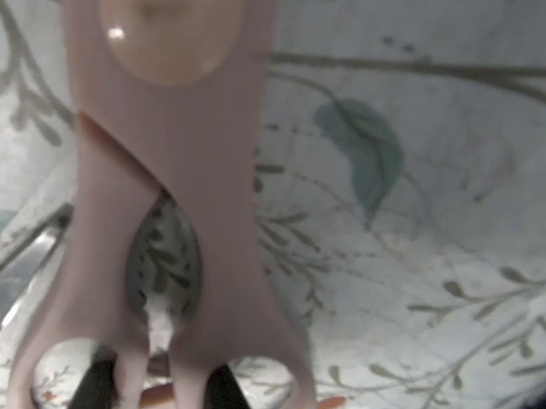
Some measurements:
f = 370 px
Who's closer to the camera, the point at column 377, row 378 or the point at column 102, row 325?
the point at column 102, row 325

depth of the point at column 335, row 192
around 7 centimeters

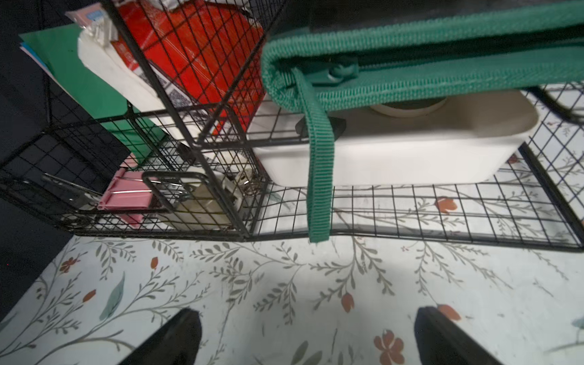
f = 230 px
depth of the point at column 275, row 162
around 17 centimeters

